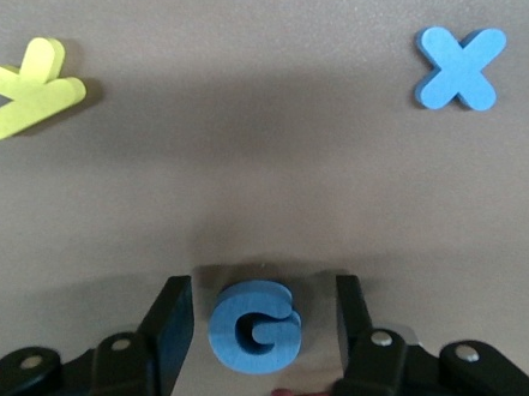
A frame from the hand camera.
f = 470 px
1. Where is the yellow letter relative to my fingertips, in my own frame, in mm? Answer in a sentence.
Expressed in the hand's own frame, the displacement to the yellow letter is 69 mm to the left, 74 mm up and 14 mm back.
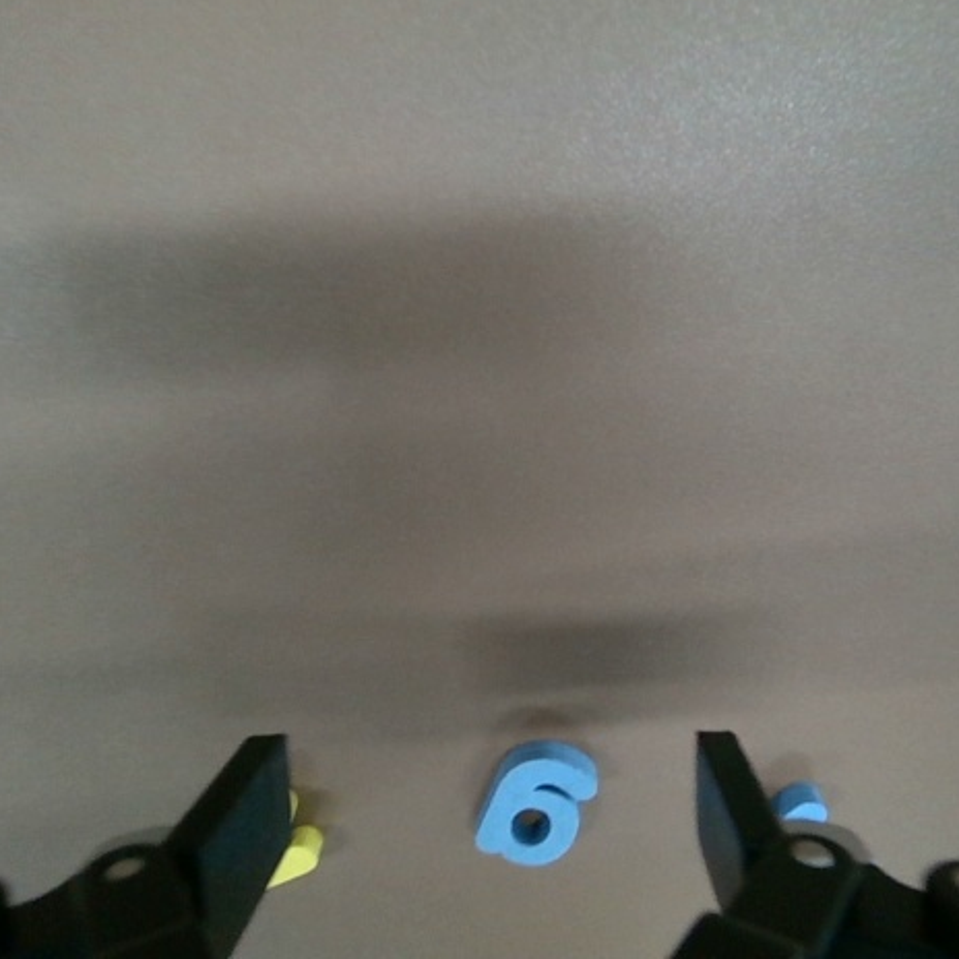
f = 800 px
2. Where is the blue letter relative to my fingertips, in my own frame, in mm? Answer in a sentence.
Expressed in the hand's own frame, the displacement to the blue letter is 9 mm to the right, 27 mm down and 30 mm forward.
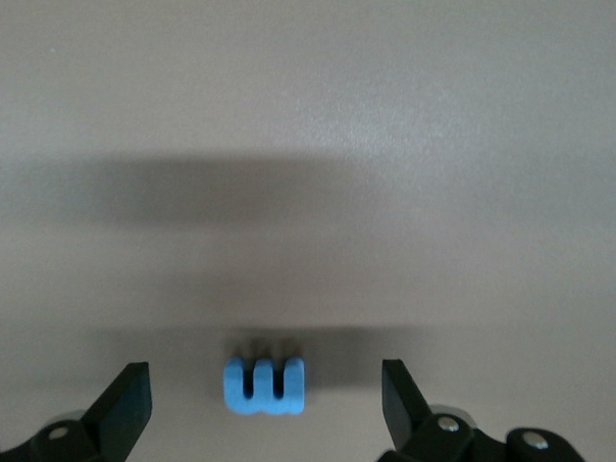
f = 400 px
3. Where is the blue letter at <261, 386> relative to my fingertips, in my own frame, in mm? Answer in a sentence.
Expressed in the hand's own frame, the displacement to the blue letter at <261, 386> is 3 mm to the left, 14 mm down and 11 mm forward.
